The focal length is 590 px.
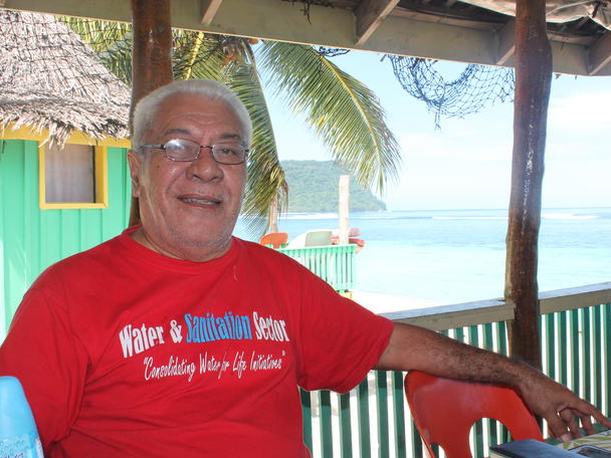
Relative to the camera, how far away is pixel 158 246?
1.80m

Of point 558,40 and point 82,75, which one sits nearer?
point 558,40

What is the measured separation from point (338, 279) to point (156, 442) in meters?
10.9

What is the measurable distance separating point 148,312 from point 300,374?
0.63m

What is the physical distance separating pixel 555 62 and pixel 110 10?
3.65 meters

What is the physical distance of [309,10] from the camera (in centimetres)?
400

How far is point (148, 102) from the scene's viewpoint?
1849 millimetres

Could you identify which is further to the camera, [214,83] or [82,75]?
[82,75]

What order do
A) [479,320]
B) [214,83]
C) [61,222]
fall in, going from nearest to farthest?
1. [214,83]
2. [479,320]
3. [61,222]

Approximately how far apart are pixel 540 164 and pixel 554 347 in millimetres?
1161

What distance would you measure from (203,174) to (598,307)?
10.7 feet

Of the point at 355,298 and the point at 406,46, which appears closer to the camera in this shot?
the point at 406,46

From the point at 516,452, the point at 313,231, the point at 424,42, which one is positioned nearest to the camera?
the point at 516,452

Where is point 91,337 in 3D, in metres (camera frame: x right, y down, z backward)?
(-0.55, 0.28, -1.51)

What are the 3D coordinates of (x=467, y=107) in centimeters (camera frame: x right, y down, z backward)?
(159, -119, -577)

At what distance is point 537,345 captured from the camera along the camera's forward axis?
3.34 metres

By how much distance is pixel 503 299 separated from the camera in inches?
135

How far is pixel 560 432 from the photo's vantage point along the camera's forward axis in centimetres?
180

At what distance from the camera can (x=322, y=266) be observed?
12.1m

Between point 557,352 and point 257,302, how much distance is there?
2663mm

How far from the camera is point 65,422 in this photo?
1.47 meters

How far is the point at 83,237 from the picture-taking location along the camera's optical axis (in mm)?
7479

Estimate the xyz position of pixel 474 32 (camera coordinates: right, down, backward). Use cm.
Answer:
(136, -157, -471)
